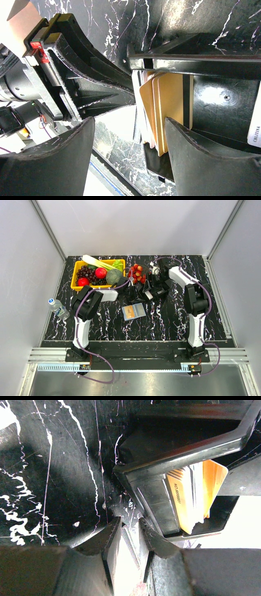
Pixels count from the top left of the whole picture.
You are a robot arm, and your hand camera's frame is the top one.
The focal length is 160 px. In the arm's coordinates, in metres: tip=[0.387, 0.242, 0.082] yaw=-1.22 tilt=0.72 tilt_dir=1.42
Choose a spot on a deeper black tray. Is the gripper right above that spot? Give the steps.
Deeper black tray: at (195, 65)
Spot straight below the gripper: (138, 113)
Gap right in the picture ≈ 0.052 m
Gap up in the picture ≈ 0.066 m
Picture right, in the arm's axes = (cos(yaw), sin(yaw)) = (cos(-1.22), sin(-1.22)) = (0.344, -0.939)
Picture up, in the arm's axes = (-sin(yaw), cos(yaw)) = (0.939, 0.344)
Move = gap right · picture right + gap up · picture up = 0.052 · (0.344, -0.939) + 0.066 · (0.939, 0.344) = (0.080, -0.026) m
New position = tip + move = (0.387, 0.242) + (0.080, -0.026) = (0.467, 0.216) m
Distance to move = √(0.080² + (-0.026)²) = 0.084 m
Lined up (within 0.02 m)? 0.084 ≥ 0.02, so no
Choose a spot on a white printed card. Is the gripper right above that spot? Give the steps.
White printed card: at (255, 126)
Spot straight below the gripper: (138, 113)
Gap right in the picture ≈ 0.095 m
Gap up in the picture ≈ -0.007 m
Picture right, in the arm's axes = (cos(yaw), sin(yaw)) = (cos(-1.22), sin(-1.22)) = (0.344, -0.939)
Picture up, in the arm's axes = (-sin(yaw), cos(yaw)) = (0.939, 0.344)
Move = gap right · picture right + gap up · picture up = 0.095 · (0.344, -0.939) + (-0.007) · (0.939, 0.344) = (0.026, -0.092) m
New position = tip + move = (0.387, 0.242) + (0.026, -0.092) = (0.413, 0.150) m
Distance to move = √(0.026² + (-0.092)²) = 0.096 m
Lined up (within 0.02 m)? 0.096 ≥ 0.02, so no
